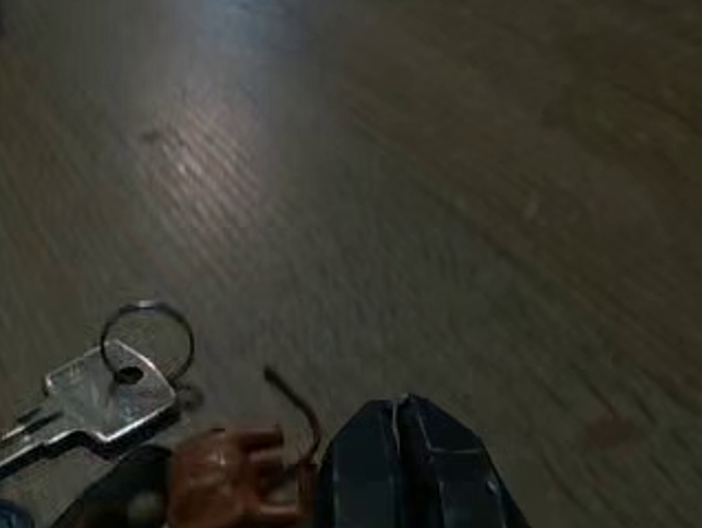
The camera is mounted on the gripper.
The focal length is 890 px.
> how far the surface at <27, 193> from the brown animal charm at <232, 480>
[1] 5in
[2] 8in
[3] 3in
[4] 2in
[1]
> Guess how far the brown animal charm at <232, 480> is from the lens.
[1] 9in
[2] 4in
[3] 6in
[3]
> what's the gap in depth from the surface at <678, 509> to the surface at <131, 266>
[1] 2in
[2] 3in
[1]
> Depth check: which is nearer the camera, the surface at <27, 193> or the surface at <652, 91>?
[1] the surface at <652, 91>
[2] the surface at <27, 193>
[2]
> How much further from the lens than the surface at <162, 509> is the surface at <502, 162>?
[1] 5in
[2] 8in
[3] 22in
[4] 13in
[1]
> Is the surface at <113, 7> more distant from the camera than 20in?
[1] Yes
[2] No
[2]
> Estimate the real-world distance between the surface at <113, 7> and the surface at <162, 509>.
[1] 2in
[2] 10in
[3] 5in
[2]
